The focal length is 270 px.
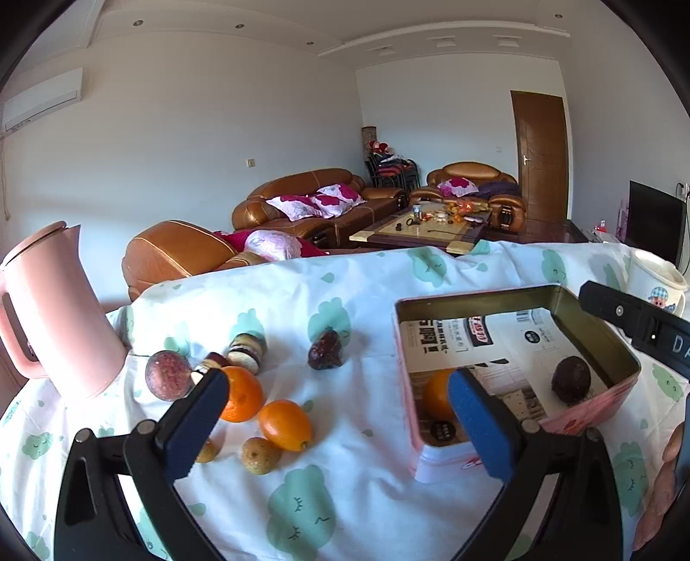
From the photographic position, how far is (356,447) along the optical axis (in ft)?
0.525

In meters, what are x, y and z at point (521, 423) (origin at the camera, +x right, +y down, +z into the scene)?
(0.059, 0.041, 0.062)

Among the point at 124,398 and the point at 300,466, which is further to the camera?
the point at 124,398

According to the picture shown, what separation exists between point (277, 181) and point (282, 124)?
0.871 metres

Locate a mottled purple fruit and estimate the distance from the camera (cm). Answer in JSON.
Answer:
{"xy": [168, 376], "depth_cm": 19.9}

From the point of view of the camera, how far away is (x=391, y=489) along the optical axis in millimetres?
129

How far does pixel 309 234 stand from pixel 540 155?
12.485 feet

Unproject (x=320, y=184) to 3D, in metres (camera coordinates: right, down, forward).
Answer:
(-0.206, -1.349, 3.012)

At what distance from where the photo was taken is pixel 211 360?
22.0 centimetres

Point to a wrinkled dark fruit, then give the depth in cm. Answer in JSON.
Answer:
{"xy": [326, 350], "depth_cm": 22.1}

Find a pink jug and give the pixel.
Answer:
(56,311)

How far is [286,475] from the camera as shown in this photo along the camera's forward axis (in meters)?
0.147

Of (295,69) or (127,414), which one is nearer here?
(127,414)

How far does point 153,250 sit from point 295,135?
265.9 centimetres

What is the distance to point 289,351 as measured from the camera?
0.870 feet

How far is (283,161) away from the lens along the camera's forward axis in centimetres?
286.2

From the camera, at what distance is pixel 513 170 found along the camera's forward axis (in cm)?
307.8

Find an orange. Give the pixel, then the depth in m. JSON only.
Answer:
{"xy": [437, 395], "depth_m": 0.160}

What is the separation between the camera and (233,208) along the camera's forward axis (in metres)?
2.486

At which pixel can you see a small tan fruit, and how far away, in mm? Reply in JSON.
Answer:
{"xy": [261, 455], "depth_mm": 144}

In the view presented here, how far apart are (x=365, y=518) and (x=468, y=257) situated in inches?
11.02

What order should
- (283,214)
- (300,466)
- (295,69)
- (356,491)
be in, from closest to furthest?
(356,491)
(300,466)
(283,214)
(295,69)
